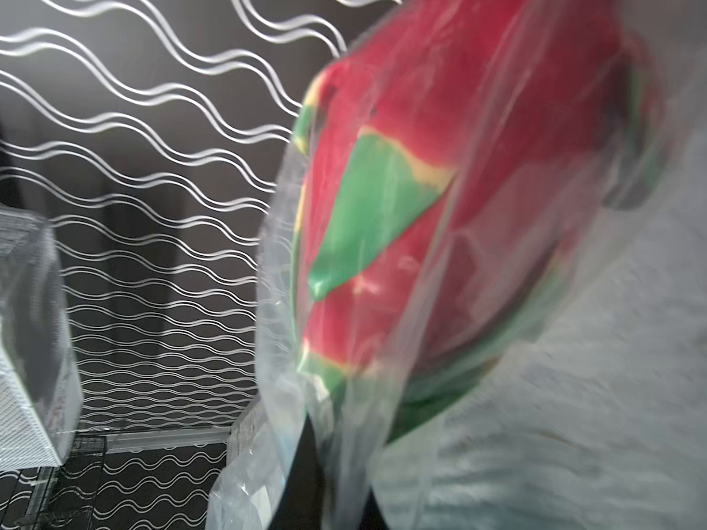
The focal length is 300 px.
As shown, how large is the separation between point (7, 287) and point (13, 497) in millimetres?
794

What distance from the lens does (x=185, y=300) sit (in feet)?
1.35

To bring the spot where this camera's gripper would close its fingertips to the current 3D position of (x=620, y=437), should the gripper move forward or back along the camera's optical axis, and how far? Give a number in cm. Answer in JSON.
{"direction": "forward", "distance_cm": 7.1}

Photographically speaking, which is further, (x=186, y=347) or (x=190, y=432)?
(x=190, y=432)

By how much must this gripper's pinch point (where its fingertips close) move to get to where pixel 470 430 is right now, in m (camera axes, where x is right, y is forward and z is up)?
(0.093, 0.135, -0.066)

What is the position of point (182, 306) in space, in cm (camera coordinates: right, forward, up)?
(-25.4, 42.1, -5.7)

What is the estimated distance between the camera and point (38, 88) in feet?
0.65

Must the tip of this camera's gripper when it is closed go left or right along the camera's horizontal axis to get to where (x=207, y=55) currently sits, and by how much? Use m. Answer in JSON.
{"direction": "left", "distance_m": 0.099}

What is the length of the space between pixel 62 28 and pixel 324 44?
0.17 meters

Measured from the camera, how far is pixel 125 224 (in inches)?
11.72

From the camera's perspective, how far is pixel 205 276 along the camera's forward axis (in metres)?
0.38

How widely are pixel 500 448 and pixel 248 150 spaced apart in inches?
11.66

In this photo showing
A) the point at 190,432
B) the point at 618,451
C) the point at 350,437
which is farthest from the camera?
the point at 190,432

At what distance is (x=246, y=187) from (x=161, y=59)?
11.6cm

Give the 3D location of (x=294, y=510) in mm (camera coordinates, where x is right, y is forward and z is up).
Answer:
(-12, 60, -46)

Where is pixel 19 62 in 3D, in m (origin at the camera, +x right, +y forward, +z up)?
(-0.232, 0.184, 0.131)

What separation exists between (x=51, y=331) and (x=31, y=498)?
666mm

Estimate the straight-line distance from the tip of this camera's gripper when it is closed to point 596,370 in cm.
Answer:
16.6

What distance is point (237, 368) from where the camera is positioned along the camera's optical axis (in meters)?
0.59

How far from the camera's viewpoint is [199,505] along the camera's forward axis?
0.76 metres

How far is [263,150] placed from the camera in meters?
0.27

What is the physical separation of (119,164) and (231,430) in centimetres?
77.8

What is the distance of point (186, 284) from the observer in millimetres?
387

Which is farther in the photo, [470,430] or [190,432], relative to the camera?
[190,432]

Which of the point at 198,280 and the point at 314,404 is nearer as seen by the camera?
the point at 314,404

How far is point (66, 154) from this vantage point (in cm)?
23.4

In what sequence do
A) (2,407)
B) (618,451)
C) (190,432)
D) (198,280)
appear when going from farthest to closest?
1. (190,432)
2. (198,280)
3. (2,407)
4. (618,451)
